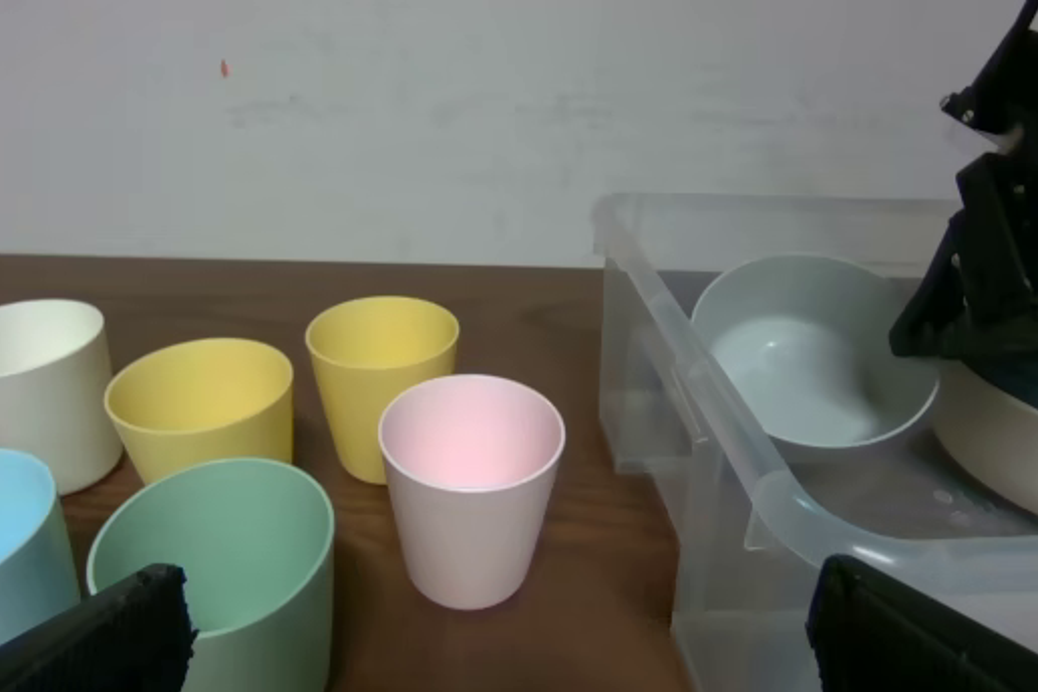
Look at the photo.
Is the mint cup at pixel (234,520)'s center x pixel coordinate greater than the pink cup at pixel (471,425)'s? no
After mirroring the image left-to-right, would the pink cup at pixel (471,425) sit to the left or right of the mint cup at pixel (234,520)? left
